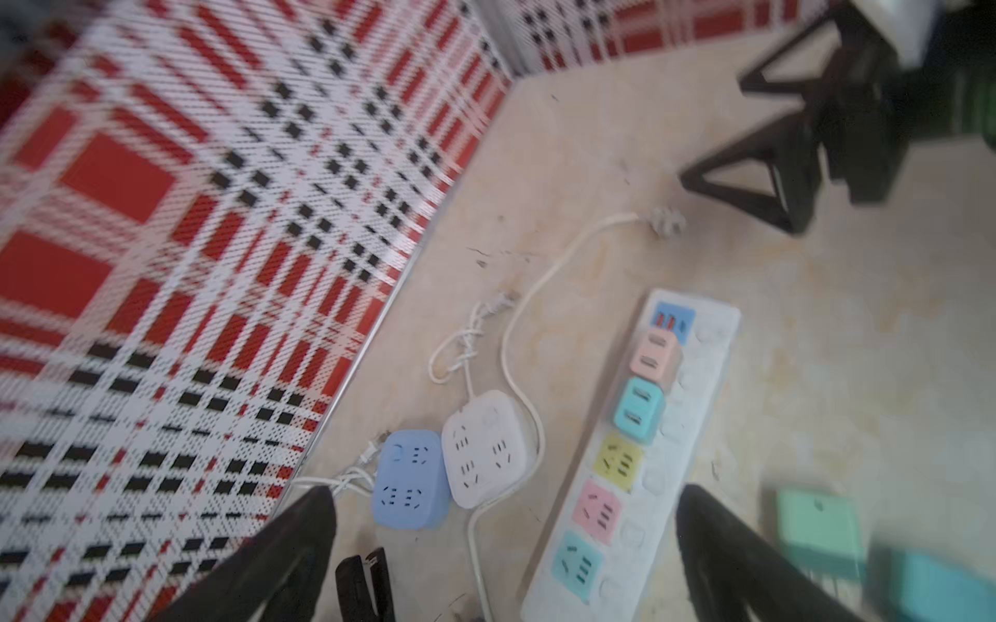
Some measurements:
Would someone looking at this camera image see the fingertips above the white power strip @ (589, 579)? yes
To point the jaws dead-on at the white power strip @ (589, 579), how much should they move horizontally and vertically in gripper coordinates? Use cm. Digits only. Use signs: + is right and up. 6.8, -21.6
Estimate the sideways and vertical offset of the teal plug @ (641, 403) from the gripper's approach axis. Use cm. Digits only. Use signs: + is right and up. 10.6, -9.3
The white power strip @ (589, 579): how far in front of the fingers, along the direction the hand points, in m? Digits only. 0.095
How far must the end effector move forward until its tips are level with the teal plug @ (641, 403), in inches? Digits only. 5.7
